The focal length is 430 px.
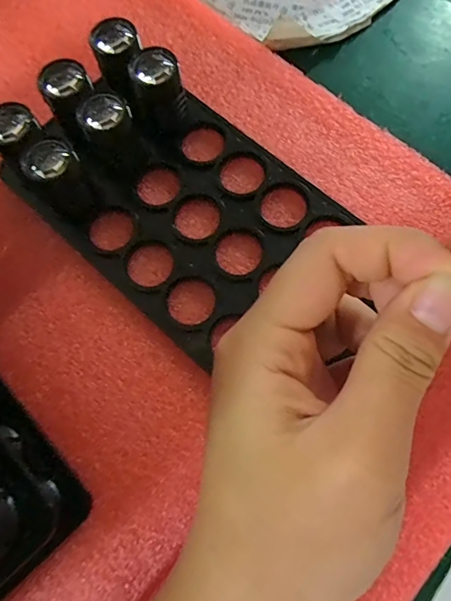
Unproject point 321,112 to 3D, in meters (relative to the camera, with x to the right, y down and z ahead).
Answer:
(0.051, -0.099, 0.226)

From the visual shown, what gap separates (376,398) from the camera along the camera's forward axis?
0.11m

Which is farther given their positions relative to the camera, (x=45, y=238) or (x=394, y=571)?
(x=45, y=238)

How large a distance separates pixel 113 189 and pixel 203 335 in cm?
8.7

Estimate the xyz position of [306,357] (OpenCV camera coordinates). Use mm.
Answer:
(23, 16, 122)

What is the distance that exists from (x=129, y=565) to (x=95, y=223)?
15.0 centimetres

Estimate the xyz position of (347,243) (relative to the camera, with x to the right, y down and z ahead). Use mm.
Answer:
(34, -16, 118)

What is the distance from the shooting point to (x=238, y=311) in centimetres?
19.3

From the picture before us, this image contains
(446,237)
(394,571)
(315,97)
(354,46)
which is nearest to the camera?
(394,571)

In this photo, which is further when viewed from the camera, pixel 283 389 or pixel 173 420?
pixel 173 420

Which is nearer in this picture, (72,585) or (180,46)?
(72,585)

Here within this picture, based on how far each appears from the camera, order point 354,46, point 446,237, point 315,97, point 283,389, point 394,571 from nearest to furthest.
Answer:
point 283,389, point 394,571, point 446,237, point 315,97, point 354,46

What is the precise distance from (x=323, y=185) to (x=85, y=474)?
172 mm

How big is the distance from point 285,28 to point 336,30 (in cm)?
3.4

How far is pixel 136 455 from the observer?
0.18 m

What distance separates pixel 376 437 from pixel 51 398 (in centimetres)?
14.2

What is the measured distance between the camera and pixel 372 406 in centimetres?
10.7

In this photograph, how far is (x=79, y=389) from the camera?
0.19 metres

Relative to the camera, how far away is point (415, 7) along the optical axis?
0.849 feet

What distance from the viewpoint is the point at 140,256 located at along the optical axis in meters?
0.21

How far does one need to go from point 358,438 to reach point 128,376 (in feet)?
0.38

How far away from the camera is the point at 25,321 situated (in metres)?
0.20

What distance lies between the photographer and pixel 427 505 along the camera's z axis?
0.558 feet
